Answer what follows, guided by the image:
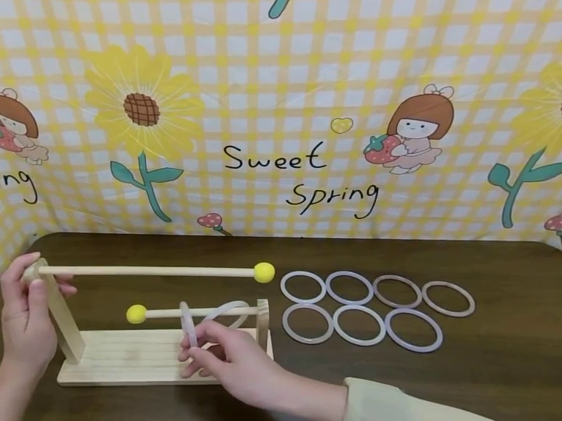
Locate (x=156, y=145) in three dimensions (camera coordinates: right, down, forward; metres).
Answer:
(-0.197, -0.114, 0.548)

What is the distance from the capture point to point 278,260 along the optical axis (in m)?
0.666

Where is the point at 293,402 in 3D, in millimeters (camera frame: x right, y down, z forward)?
(10, 197, 350)

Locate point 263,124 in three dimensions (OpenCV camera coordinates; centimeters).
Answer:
(-2.5, -13.9, 52.3)

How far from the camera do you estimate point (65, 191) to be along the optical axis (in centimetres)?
61.4

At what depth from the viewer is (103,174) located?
586 mm

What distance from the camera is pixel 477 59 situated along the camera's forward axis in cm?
50.8

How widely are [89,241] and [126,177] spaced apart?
20.8 cm

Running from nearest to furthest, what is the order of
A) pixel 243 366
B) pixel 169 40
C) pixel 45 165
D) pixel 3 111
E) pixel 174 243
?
1. pixel 243 366
2. pixel 169 40
3. pixel 3 111
4. pixel 45 165
5. pixel 174 243

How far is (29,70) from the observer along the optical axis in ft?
1.515

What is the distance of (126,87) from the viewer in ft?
1.575

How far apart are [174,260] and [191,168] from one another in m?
0.185

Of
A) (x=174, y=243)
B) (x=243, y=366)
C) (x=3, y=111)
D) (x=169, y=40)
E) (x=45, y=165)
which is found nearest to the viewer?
(x=243, y=366)

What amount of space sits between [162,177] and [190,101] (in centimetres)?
17.2

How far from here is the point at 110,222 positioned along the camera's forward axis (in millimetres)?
668

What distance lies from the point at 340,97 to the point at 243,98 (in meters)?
0.133

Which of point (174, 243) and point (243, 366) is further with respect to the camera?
point (174, 243)

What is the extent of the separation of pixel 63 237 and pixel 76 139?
0.969ft

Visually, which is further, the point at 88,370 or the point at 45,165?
the point at 45,165

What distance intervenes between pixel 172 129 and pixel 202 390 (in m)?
0.395

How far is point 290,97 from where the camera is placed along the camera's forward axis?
0.497 m

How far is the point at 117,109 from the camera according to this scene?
0.509 m

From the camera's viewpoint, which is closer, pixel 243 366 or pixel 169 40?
pixel 243 366
